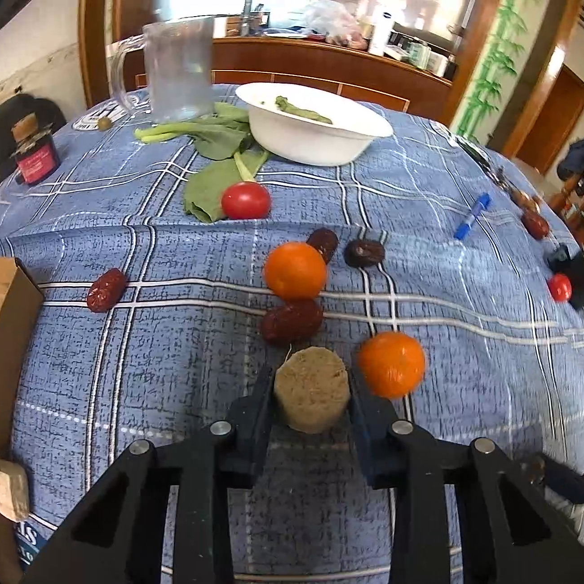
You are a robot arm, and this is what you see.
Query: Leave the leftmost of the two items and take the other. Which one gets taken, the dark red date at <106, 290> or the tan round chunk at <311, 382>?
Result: The tan round chunk.
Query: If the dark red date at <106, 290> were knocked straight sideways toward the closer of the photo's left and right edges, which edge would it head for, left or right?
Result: Left.
